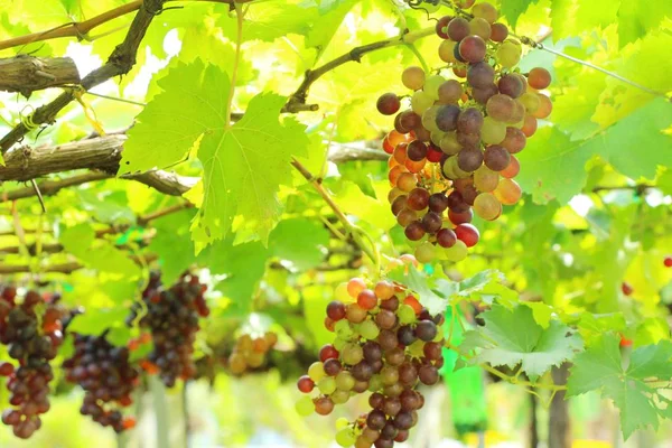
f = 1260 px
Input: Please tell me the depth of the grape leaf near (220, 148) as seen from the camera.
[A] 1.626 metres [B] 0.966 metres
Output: B
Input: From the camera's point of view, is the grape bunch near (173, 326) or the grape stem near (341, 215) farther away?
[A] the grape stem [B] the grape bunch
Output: B
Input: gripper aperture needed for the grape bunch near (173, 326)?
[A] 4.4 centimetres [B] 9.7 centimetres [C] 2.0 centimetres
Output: B
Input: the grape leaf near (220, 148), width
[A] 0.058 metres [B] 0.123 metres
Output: B
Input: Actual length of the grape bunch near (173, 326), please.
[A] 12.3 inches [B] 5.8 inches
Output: B
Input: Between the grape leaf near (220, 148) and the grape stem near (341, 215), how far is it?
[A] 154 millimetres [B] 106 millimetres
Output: A
